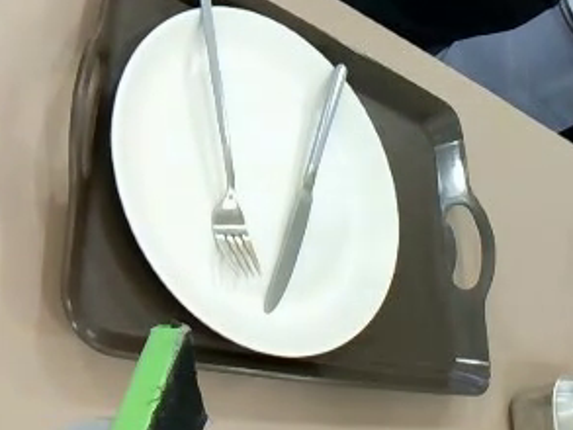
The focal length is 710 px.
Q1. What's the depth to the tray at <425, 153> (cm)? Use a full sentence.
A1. Seen from the camera, the tray at <425, 153> lies at a depth of 66.5cm.

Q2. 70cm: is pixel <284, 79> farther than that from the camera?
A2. Nope.

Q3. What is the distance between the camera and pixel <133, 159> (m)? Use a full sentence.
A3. The estimated depth of pixel <133, 159> from the camera is 0.421m.

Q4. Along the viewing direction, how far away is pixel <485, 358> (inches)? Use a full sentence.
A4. Measured from the camera, pixel <485, 358> is 23.6in away.

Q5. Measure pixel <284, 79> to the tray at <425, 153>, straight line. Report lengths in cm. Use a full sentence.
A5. Between pixel <284, 79> and the tray at <425, 153>, the distance is 19.3cm.

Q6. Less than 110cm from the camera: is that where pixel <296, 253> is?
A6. Yep.

